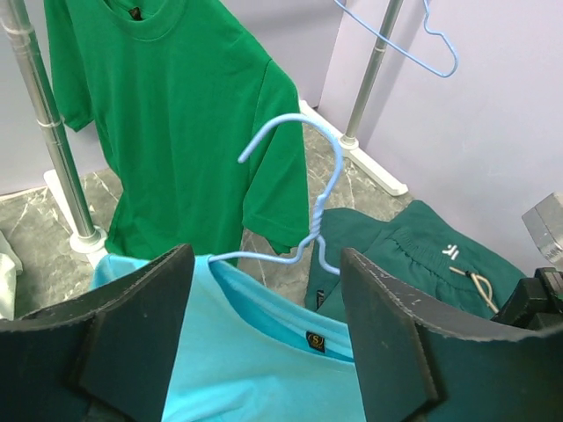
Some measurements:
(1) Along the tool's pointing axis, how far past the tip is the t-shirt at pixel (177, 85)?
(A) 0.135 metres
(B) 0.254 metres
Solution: B
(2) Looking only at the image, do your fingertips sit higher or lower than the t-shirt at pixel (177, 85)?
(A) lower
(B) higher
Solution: A
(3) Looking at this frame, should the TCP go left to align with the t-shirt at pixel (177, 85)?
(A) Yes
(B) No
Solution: A
